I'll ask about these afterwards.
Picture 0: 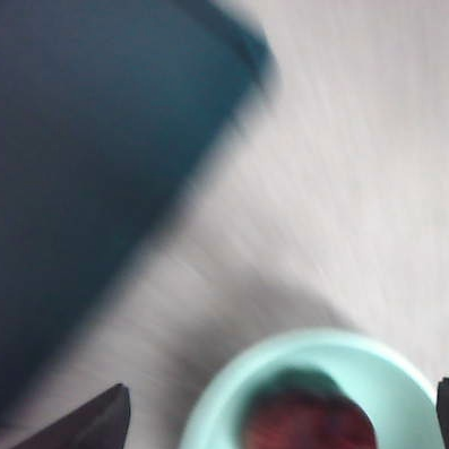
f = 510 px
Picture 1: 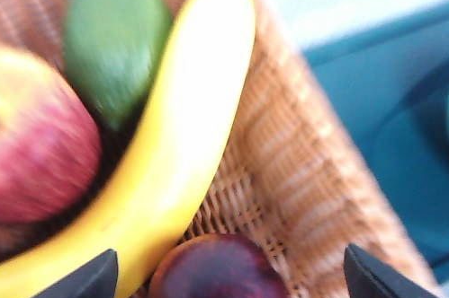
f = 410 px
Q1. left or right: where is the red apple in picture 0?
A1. right

